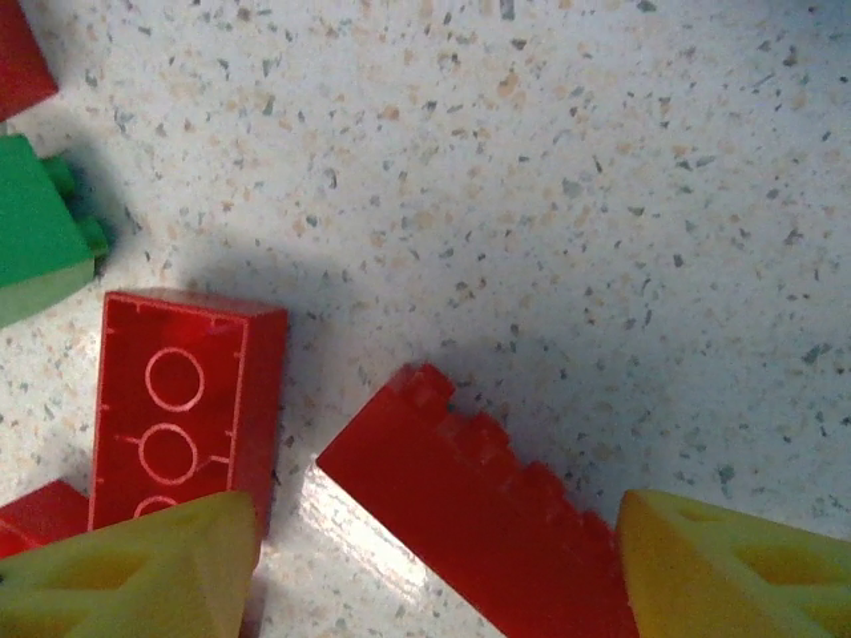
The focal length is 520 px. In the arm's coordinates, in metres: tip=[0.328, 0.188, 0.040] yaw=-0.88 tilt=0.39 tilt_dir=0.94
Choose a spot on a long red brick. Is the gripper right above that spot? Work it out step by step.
Long red brick: pixel (439, 492)
Going straight down, the gripper lands at: (435, 514)
Gap right in the image ≈ 0.001 m
Gap up in the image ≈ 0.004 m
Image right, in the arm's axes = (cos(yaw), sin(yaw)) = (cos(-0.88), sin(-0.88)) = (0.637, -0.771)
Image up, in the arm's axes = (-sin(yaw), cos(yaw)) = (0.771, 0.637)
Move = gap right × image right + gap up × image up = 0.001 × (0.637, -0.771) + 0.004 × (0.771, 0.637) = (0.004, 0.002) m
Goal = tip + move = (0.328, 0.188) + (0.004, 0.002) = (0.332, 0.190) m
Distance to move = √(0.004² + 0.002²) = 0.004 m
Lined up (within 0.02 m)? 0.004 < 0.02, so yes
